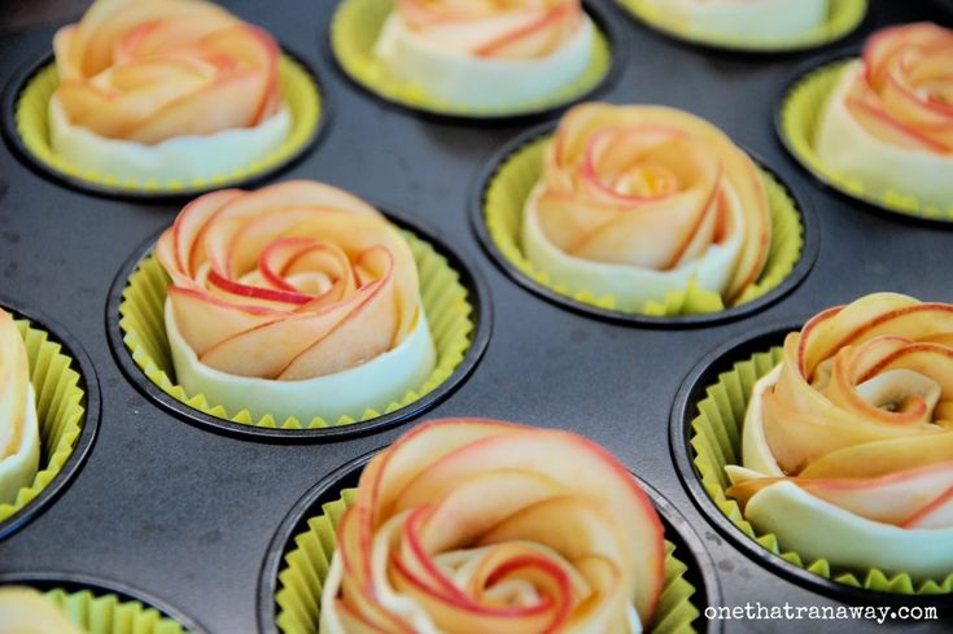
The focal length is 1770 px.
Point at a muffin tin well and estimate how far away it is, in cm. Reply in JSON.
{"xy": [441, 306], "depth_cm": 35.4}
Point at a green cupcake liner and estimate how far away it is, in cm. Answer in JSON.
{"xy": [161, 366], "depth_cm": 34.3}
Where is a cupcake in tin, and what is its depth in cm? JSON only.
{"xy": [642, 214], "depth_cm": 34.9}
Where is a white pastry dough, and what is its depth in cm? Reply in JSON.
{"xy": [310, 390], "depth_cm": 32.2}
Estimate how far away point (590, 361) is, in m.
0.34
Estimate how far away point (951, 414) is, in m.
0.31
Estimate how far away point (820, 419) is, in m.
0.31
